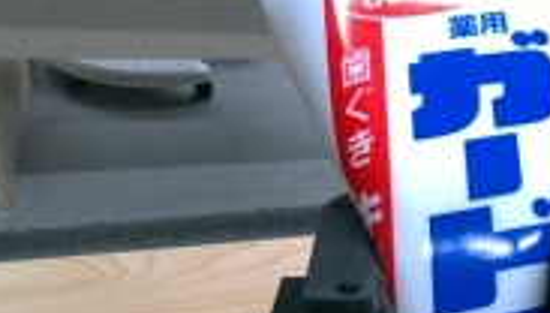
> Looking from the camera, how much further away is pixel 37,106 than pixel 34,19? Tell me briefly.
By about 48.2 cm.
> Which is nearer to the camera, would you say: pixel 208,257 or pixel 389,127? Tell me briefly.
Going with pixel 389,127.
> Is it the case that pixel 10,76 lies farther from the camera than pixel 374,260?
yes
> Pixel 320,49 — depth? Answer in a sentence.
It's roughly 8.6 cm from the lens.
> What distance is there between pixel 320,49 and pixel 37,106? Answer in a sentence.
It comes to 170.6 cm.
> Give the 3D distance separating pixel 374,260 and pixel 10,76. Tell me briefly.
Roughly 153.7 cm in a straight line.
